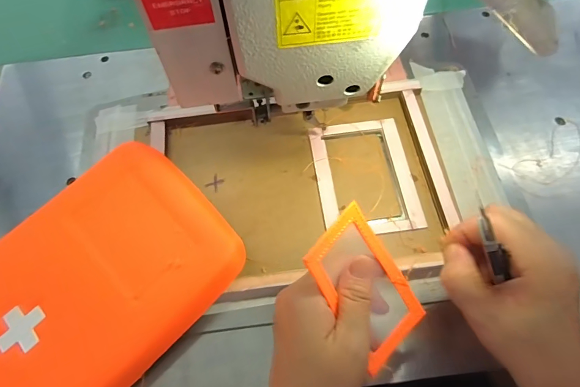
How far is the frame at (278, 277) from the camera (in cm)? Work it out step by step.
Edges: (161, 151), (403, 80)
Physical size ≈ 24.5 cm
Apparent size = √((403 - 161)² + (151 - 80)²) = 252 px
Focal length ≈ 360 px
Depth = focal length × physical size / apparent size = 360 × 24.5 / 252 = 35.0 cm
